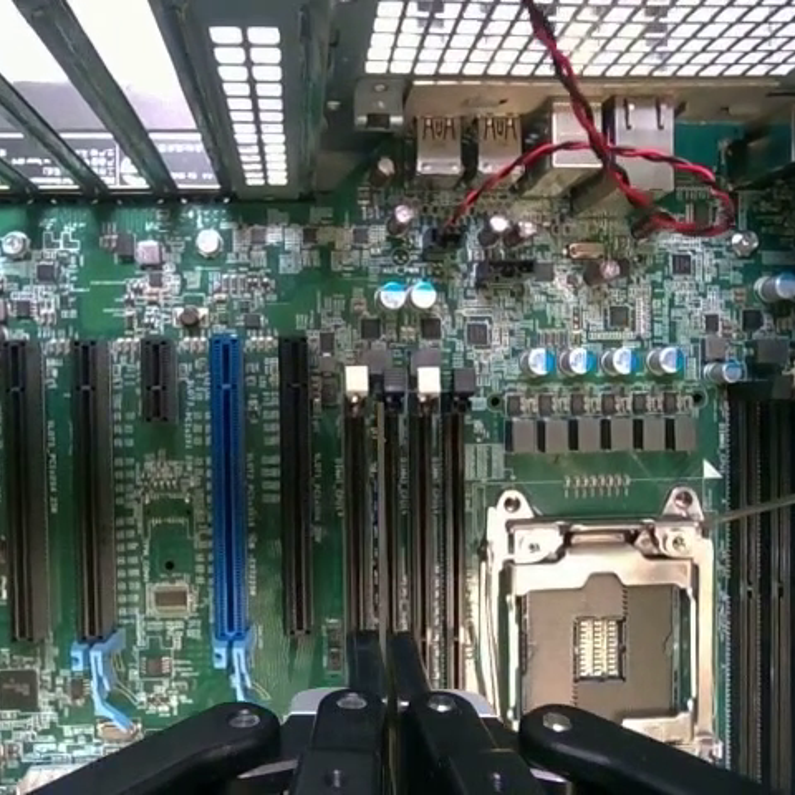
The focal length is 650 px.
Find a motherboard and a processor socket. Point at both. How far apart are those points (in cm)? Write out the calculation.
Motherboard: at (196, 443), depth ≈ 20.1 cm
Processor socket: at (605, 603), depth ≈ 20.5 cm
Difference across the image ≈ 13.8 cm
Depth difference = 20.5 - 20.1 = 0.4 cm
Total distance = √(difference across the image² + depth difference²) = √(13.8² + 0.4²) = 13.8 cm
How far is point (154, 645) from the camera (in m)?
0.201
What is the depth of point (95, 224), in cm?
19.8
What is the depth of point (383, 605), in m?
0.201
